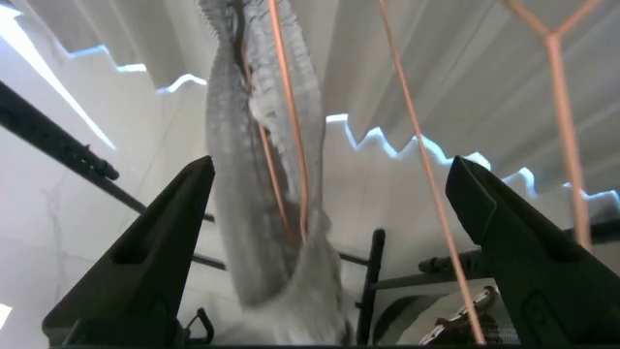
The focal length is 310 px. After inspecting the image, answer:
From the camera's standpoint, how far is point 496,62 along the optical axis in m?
0.823

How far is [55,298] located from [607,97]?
1.677 meters

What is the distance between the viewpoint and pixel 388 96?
3.370 ft

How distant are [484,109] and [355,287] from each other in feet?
2.372

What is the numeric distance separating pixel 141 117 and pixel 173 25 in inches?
15.02

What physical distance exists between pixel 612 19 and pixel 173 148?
50.72 inches

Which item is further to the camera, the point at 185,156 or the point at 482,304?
the point at 185,156

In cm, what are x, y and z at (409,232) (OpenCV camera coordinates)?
(38.0, 21.4, 116.4)

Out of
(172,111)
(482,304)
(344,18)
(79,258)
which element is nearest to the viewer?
(482,304)

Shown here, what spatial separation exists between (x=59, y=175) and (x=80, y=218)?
185 mm

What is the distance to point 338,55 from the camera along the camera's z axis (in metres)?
0.960

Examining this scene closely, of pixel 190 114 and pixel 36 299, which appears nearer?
pixel 36 299

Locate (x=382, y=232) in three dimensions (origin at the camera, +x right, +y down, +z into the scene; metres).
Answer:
(0.267, 0.205, 1.116)

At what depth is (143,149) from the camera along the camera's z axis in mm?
1169

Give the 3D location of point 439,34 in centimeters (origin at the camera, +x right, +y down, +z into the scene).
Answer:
(33.6, -35.6, 79.0)

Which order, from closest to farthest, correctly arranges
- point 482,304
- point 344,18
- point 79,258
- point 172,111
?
point 482,304, point 344,18, point 79,258, point 172,111

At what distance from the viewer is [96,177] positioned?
0.619 m

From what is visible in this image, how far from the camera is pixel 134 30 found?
3.361 feet

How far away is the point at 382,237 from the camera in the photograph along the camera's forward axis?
1106 mm

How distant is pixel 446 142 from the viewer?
1205mm

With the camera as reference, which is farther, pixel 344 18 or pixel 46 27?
pixel 46 27

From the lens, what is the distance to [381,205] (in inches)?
46.88

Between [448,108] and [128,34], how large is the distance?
3.597 ft
